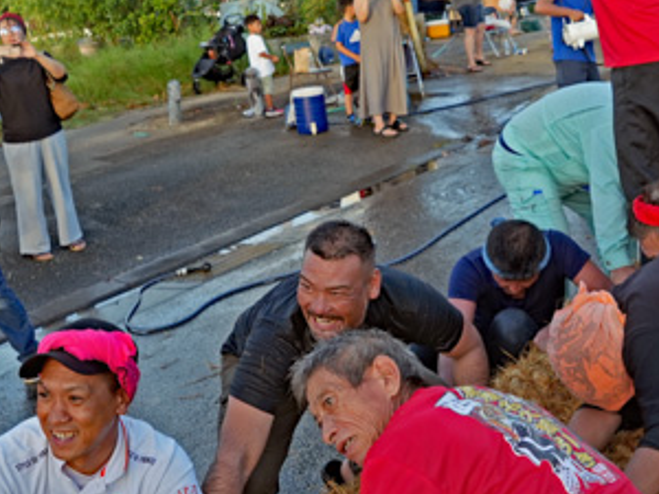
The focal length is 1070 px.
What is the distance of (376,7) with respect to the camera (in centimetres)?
1306

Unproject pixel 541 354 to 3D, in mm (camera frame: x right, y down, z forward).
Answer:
(851, 434, 4327)

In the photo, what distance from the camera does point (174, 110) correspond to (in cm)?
1602

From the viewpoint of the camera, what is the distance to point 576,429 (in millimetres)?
3254

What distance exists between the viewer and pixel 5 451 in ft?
9.78

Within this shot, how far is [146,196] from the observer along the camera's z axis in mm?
11197

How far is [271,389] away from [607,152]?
93.6 inches

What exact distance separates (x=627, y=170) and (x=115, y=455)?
9.21ft

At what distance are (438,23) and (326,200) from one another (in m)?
13.8

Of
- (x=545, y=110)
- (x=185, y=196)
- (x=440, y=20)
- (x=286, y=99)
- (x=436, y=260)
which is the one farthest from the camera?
(x=440, y=20)

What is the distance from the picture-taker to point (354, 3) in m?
13.1

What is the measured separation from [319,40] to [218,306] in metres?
12.3

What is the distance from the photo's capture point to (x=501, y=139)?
5680mm

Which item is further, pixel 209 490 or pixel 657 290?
pixel 209 490

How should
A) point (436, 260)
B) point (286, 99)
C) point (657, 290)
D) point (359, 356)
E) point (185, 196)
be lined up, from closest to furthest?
point (359, 356), point (657, 290), point (436, 260), point (185, 196), point (286, 99)

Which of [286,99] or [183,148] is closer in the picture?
[183,148]

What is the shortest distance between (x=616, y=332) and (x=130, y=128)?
46.4 feet

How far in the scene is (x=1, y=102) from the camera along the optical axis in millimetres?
8576

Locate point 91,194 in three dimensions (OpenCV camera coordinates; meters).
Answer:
(-2.60, -0.57, 11.61)

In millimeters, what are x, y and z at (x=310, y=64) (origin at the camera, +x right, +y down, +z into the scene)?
(-310, -2944, 17427)

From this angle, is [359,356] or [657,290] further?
[657,290]

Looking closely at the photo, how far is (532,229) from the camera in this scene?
4540 millimetres

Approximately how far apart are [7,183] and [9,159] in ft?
14.9
